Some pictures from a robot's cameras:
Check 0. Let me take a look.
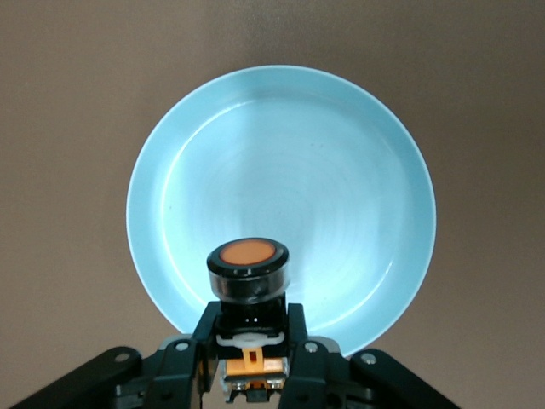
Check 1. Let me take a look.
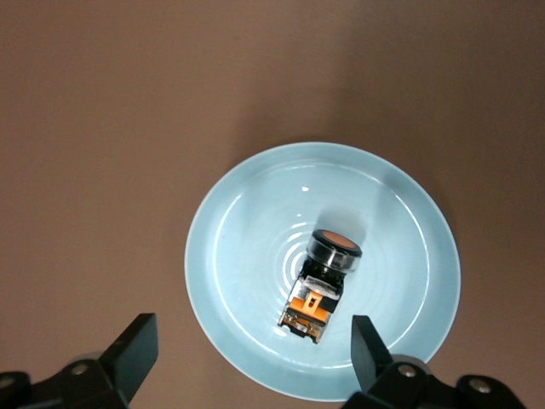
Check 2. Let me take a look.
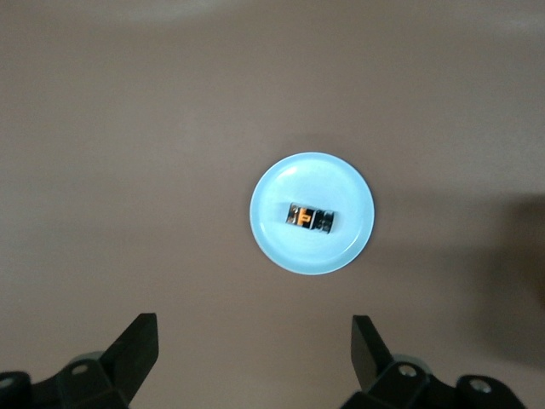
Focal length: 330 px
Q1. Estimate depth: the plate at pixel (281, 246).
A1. 52.1 cm from the camera.

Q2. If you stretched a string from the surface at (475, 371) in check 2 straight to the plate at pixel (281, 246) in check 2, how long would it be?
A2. My estimate is 35.4 cm.

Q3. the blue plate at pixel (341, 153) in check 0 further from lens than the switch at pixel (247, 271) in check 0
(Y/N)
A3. Y

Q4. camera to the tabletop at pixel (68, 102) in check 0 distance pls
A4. Approximately 21.2 cm.

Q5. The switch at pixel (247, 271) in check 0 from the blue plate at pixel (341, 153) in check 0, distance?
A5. Roughly 11.0 cm.

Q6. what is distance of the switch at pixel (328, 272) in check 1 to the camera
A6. Roughly 20.8 cm.

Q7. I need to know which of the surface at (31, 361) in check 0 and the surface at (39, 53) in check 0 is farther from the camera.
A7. The surface at (31, 361) in check 0, I'd say.

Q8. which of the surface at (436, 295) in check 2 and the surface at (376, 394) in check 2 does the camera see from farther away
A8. The surface at (436, 295) in check 2 is farther.

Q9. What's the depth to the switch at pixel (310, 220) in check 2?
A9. Somewhere near 47.7 cm.

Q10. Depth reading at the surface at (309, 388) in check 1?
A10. I'd estimate 24.2 cm.

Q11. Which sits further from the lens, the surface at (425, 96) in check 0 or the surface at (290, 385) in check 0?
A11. The surface at (425, 96) in check 0 lies farther out.

